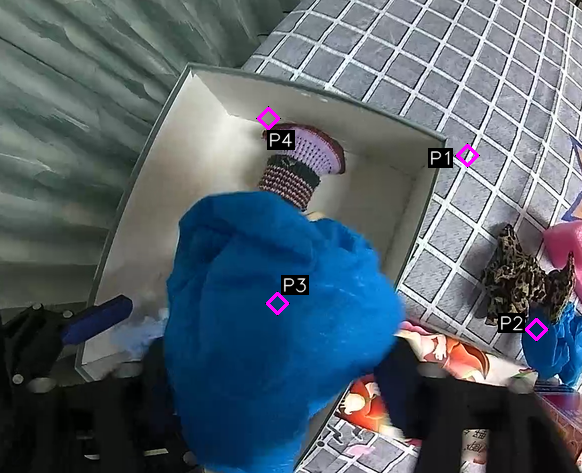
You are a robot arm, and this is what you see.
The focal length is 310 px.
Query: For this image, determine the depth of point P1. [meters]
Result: 0.257 metres
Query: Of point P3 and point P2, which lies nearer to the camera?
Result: Point P3
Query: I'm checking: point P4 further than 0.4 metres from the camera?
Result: No
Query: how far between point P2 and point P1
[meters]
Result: 0.179 metres
